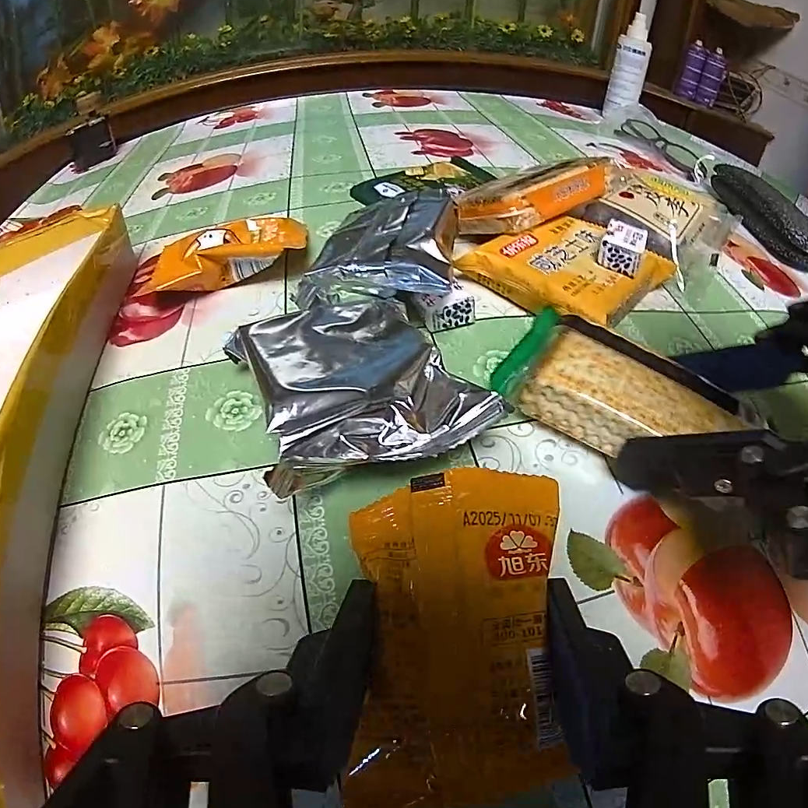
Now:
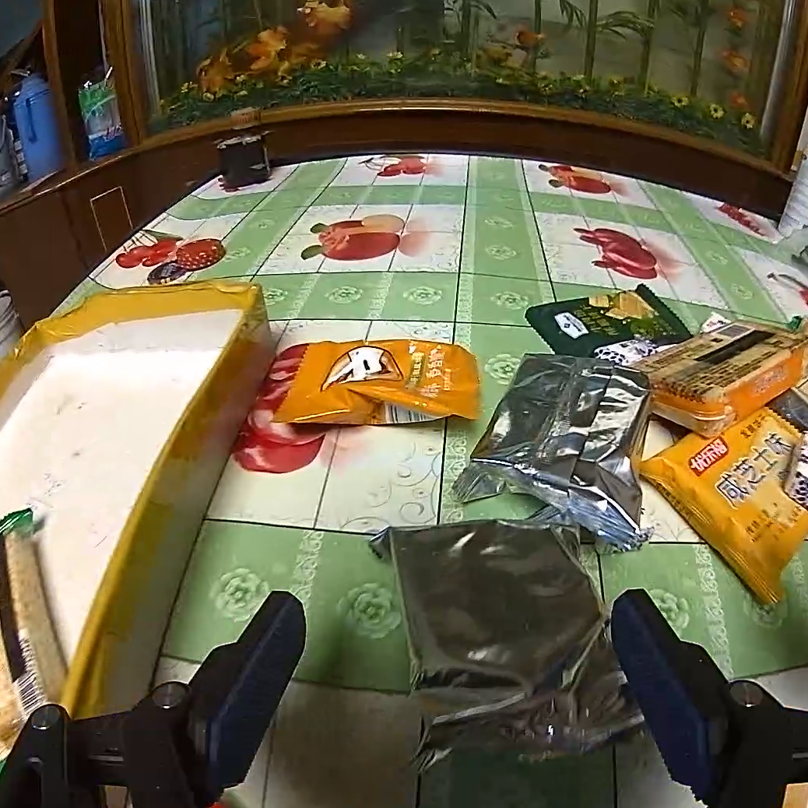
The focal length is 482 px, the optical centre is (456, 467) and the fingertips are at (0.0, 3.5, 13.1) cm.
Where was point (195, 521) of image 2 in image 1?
[79, 398]
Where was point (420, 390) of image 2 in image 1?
[258, 245]
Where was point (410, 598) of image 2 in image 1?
[258, 365]
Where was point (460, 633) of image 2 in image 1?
[300, 373]
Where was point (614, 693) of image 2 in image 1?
[455, 396]
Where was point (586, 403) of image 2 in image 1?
[395, 218]
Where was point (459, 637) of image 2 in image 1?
[299, 376]
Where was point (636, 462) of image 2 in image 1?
[443, 246]
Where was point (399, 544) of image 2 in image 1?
[245, 334]
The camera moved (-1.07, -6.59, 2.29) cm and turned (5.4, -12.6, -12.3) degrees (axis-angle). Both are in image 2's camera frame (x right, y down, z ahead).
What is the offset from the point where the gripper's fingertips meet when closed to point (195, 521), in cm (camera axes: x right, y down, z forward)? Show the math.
Same point in image 1: (79, 398)
Lens distortion: too large to triangulate
Depth by eye ≈ 16.4 cm
Right of the camera ≈ -10.0 cm
Down from the camera ≈ 2.0 cm
From the fingertips = (right, down, depth) − fingertips = (-10.0, 2.0, 16.4) − (0.0, 3.5, 13.1) = (-10.0, -1.5, 3.3) cm
Between the fingers? no
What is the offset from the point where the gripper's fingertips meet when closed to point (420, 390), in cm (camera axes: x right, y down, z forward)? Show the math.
Same point in image 1: (258, 245)
Lens distortion: too large to triangulate
Depth by eye ≈ 19.7 cm
Right of the camera = (x − centre x) × depth / focal length = (420 − 456) × 19.7 / 482 = -1.5 cm
Down from the camera = (y − centre y) × depth / focal length = (390 − 467) × 19.7 / 482 = -3.1 cm
From the fingertips = (right, down, depth) − fingertips = (-1.5, -3.1, 19.7) − (0.0, 3.5, 13.1) = (-1.5, -6.6, 6.6) cm
Between the fingers? no
